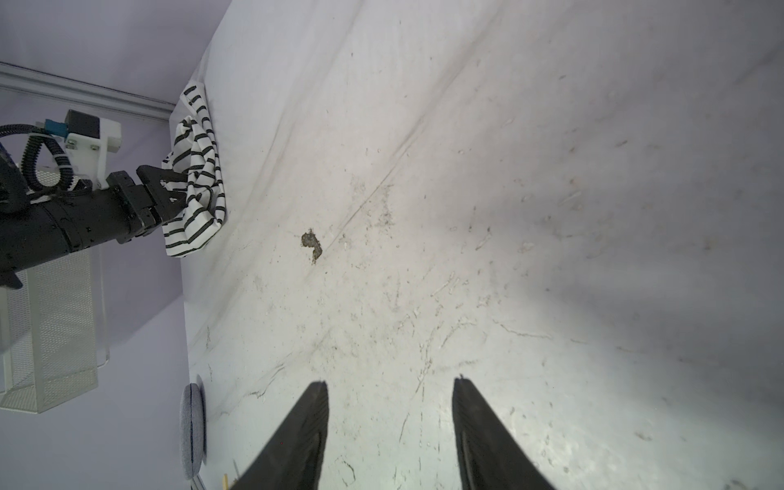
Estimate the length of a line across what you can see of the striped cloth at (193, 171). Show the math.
Physical span ≈ 25.4 cm
Edges: (192, 81), (194, 250)
Span in the image = √((194 − 192)² + (250 − 81)²) = 169 px
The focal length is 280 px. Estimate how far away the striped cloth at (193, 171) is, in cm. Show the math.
Depth = focal length × physical span ÷ span in the image = 280 × 25.4 ÷ 169 = 42.1 cm
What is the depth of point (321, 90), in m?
0.213
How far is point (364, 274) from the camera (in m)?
0.189
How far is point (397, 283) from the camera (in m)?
0.169
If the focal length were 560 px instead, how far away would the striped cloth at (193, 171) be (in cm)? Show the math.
Depth = focal length × physical span ÷ span in the image = 560 × 25.4 ÷ 169 = 84.2 cm
